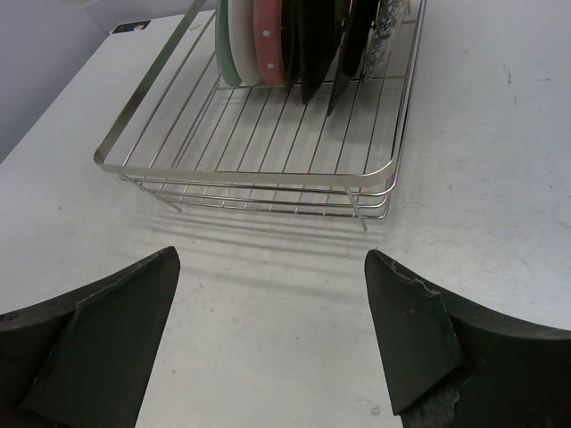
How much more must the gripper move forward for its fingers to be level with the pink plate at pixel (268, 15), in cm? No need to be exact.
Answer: about 30 cm
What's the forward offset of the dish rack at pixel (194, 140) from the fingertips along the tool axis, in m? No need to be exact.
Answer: about 0.32 m
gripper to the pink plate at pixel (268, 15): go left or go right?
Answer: left
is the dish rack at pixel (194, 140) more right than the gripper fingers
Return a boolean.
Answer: false
